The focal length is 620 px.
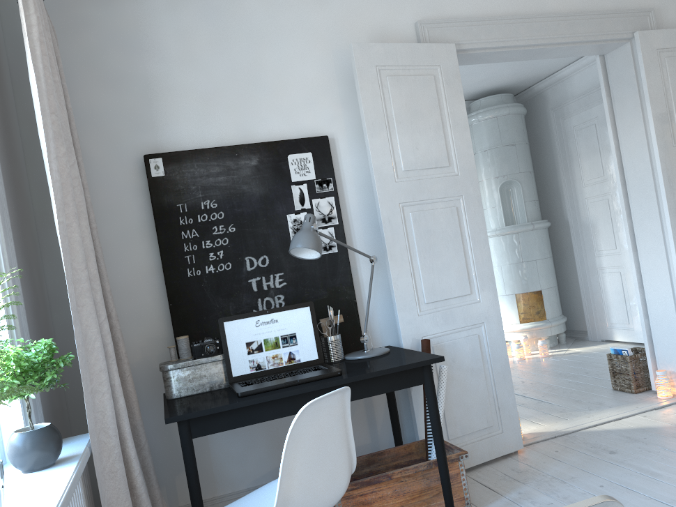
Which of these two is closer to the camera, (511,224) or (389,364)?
(389,364)

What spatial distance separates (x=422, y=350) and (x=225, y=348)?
1.04 m

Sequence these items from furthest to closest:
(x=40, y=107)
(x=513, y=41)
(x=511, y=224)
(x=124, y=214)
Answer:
(x=511, y=224), (x=513, y=41), (x=124, y=214), (x=40, y=107)

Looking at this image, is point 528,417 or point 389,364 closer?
point 389,364

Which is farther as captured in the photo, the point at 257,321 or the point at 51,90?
the point at 257,321

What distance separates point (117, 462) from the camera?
221 centimetres

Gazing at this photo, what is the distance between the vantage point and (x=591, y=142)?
241 inches

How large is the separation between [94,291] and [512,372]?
4280mm

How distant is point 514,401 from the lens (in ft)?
11.4

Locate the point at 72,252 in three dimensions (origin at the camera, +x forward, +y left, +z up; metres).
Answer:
(2.21, 0.95, 0.00)

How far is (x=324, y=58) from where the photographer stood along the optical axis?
339 centimetres

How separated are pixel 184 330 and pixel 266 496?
1.07 meters

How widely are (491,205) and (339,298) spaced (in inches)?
150

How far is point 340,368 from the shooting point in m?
2.75

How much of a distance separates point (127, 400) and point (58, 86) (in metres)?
1.32

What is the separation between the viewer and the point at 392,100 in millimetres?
3320

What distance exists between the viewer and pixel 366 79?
3265 mm

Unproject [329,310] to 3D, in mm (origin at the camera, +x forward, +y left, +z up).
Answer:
(3053, 43, -283)

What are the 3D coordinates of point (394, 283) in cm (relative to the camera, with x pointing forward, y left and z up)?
(322, -29, -16)

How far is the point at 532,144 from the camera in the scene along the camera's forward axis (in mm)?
7094

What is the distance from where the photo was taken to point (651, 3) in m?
4.04

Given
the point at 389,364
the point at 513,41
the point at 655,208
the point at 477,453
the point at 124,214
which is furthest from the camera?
the point at 655,208

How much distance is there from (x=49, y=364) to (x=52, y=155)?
72cm
